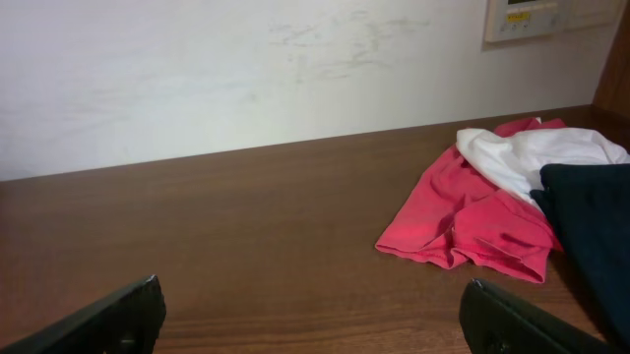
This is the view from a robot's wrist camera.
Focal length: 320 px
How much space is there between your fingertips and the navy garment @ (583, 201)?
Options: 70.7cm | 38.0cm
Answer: 38.0cm
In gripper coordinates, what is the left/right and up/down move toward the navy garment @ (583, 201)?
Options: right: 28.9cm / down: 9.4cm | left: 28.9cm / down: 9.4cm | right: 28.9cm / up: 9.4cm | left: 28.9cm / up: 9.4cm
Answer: right: 28.9cm / down: 9.4cm
